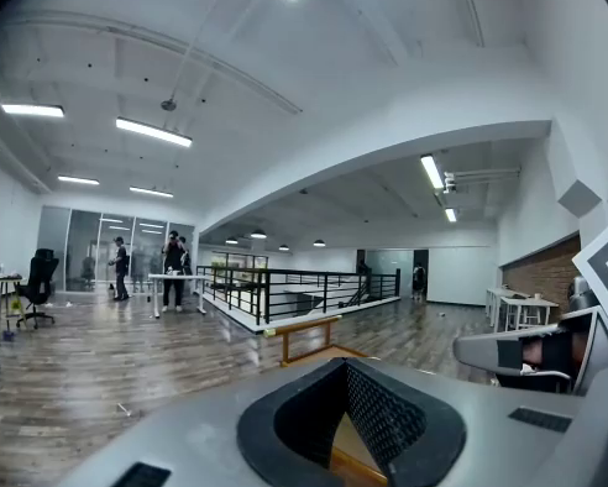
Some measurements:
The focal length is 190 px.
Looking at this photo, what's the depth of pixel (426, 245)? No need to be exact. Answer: About 5.0 m from the camera.
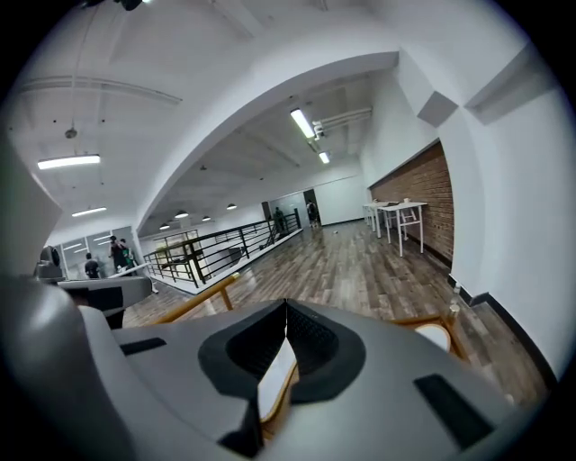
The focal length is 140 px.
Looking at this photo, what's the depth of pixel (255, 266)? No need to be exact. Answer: About 3.1 m from the camera.
